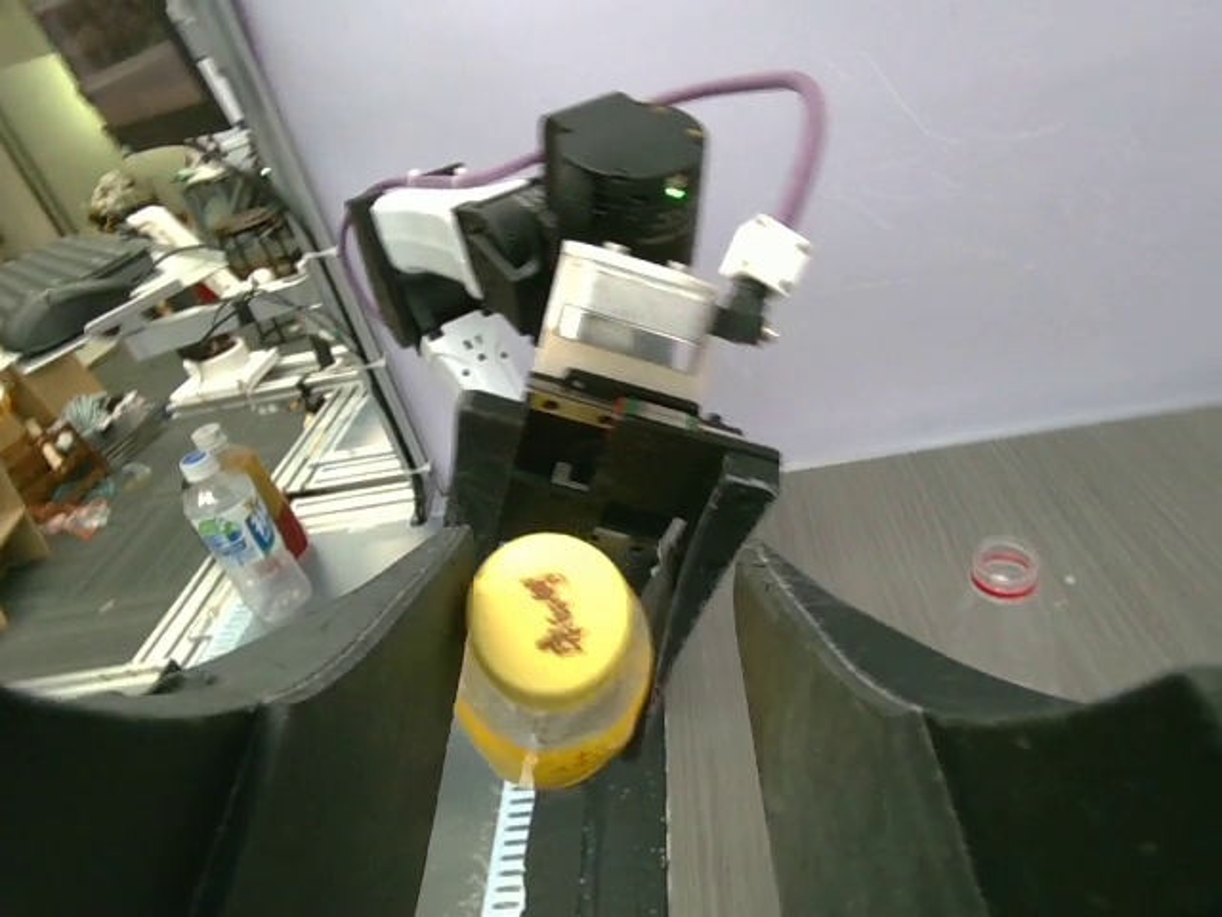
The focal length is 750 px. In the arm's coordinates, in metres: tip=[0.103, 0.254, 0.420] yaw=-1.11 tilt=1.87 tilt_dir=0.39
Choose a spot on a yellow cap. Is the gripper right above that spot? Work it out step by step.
Yellow cap: at (548, 602)
Where the gripper would land: below the image
Offset right in the image ≈ -0.008 m
Offset up in the image ≈ -0.016 m (measured parallel to the ground, though from here the point appears above the landing spot)
Image right, in the arm's axes = (cos(yaw), sin(yaw)) = (cos(-1.11), sin(-1.11)) = (0.445, -0.896)
Image up, in the arm's axes = (-sin(yaw), cos(yaw)) = (0.896, 0.445)
Move = offset right · image right + offset up · image up = -0.008 · (0.445, -0.896) + (-0.016) · (0.896, 0.445) = (-0.018, 0.000) m
Target = tip + move = (0.103, 0.254) + (-0.018, 0.000) = (0.085, 0.254) m
Distance to move = √((-0.018)² + 0.000²) = 0.018 m
Lined up (within 0.02 m)? 0.018 < 0.02, so yes
